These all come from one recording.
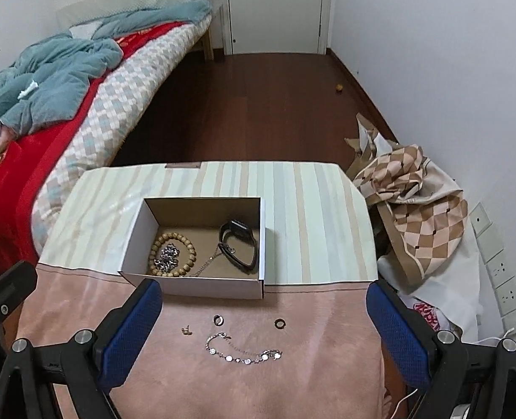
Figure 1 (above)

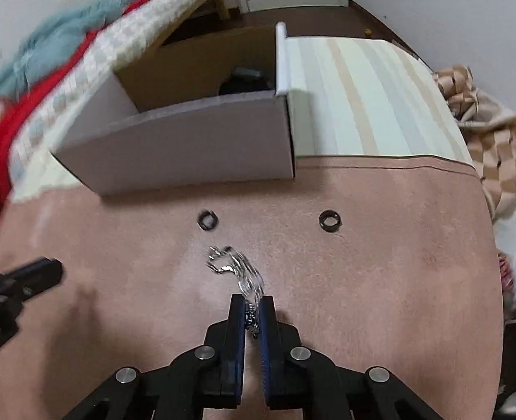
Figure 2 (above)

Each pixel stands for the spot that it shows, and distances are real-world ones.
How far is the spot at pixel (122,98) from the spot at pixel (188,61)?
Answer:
0.082 m
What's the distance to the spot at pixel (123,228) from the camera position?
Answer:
0.178 m
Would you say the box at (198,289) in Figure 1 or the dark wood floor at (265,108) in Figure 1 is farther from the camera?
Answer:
the dark wood floor
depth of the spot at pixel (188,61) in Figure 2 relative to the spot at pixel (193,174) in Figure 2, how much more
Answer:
0.030 m
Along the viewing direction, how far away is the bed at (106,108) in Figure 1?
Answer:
0.631 m
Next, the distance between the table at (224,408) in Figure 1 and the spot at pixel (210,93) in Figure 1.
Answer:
1.652 m
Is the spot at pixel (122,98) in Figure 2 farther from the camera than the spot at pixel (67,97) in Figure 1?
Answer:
nope
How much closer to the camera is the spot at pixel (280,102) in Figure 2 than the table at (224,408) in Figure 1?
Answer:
0.120 m
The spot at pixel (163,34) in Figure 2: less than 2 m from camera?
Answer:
yep
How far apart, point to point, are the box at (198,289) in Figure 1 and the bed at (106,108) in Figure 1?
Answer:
0.639 m
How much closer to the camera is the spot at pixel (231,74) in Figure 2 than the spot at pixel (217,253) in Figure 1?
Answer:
0.152 m
